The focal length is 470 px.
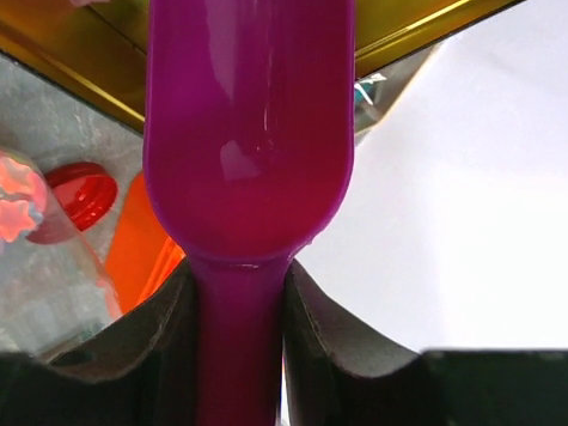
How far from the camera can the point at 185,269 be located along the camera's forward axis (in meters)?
0.12

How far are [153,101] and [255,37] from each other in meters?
0.03

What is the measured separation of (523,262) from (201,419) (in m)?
0.56

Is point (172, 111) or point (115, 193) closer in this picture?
point (172, 111)

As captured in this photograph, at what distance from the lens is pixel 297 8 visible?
10.5 cm

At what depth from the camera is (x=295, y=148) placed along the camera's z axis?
0.364ft

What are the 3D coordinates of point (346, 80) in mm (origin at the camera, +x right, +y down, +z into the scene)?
(15, -32, 112)

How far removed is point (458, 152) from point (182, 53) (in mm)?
545

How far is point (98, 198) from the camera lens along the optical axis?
30.5cm

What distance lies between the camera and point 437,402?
0.04m

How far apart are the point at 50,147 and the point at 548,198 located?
1.722 ft

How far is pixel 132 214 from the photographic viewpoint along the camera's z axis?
345 millimetres

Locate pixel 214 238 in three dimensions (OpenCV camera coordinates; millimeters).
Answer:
(-17, 6, 111)

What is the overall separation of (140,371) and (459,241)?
614mm

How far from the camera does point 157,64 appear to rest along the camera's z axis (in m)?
0.11

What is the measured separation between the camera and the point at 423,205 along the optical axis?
638 mm

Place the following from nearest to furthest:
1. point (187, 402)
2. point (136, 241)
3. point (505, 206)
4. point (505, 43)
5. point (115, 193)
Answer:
point (187, 402) → point (115, 193) → point (136, 241) → point (505, 43) → point (505, 206)

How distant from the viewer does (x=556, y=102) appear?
52.1 cm

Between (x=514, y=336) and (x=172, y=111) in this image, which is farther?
(x=514, y=336)

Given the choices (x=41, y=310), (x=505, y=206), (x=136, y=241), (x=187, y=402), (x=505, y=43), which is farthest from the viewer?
(x=505, y=206)

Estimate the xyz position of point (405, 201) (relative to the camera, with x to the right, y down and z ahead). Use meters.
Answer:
(0.165, -0.016, 0.653)

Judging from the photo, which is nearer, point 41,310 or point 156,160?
point 156,160
